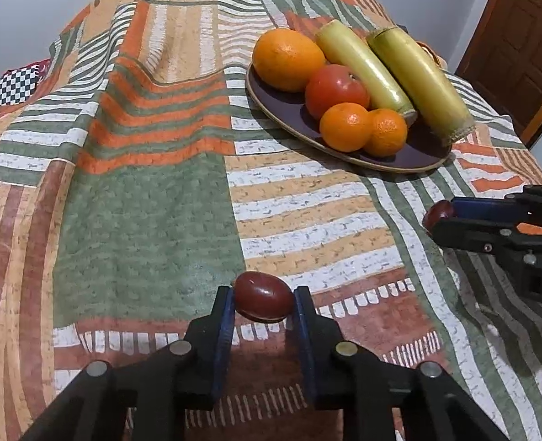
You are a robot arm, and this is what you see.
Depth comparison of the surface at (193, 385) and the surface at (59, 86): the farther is the surface at (59, 86).
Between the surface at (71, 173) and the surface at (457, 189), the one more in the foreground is the surface at (71, 173).
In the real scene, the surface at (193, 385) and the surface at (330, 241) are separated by 10.5 centimeters, point to point.
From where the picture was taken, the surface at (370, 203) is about 16.6 centimeters away.
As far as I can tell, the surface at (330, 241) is 14.9 centimeters from the camera.
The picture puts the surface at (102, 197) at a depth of 14.6 centimeters.
